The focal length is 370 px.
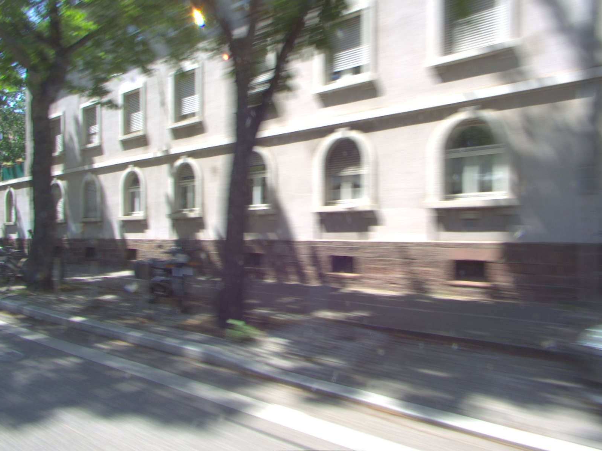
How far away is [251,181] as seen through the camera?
566 centimetres

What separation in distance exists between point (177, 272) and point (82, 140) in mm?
12605

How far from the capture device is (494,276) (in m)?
7.22

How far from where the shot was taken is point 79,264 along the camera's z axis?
52.8 ft

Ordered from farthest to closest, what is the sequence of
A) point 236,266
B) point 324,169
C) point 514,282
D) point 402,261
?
1. point 324,169
2. point 402,261
3. point 514,282
4. point 236,266

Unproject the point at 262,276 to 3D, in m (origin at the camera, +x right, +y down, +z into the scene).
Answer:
(-1.11, 1.42, 10.67)

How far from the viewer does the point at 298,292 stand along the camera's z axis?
8500mm

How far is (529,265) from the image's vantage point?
690 centimetres

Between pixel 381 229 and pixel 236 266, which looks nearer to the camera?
pixel 236 266

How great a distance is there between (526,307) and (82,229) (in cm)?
1711

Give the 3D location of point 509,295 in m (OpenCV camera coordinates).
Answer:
(4.10, 1.33, 7.07)

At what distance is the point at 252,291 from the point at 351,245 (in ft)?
8.59

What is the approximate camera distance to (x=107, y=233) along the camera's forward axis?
15.5 m

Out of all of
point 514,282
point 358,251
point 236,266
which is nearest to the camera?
point 236,266

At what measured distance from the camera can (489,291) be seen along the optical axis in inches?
286

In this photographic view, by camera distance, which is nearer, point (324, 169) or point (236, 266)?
point (236, 266)

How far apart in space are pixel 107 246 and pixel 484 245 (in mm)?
14133

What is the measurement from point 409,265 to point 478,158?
2.66 meters

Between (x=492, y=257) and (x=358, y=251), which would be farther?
(x=358, y=251)

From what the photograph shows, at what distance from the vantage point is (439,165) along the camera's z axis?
7923 millimetres

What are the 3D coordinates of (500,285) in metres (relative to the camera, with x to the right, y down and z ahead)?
(3.98, 1.16, 7.17)

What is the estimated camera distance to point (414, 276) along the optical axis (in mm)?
8141

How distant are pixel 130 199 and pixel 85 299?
25.4 feet
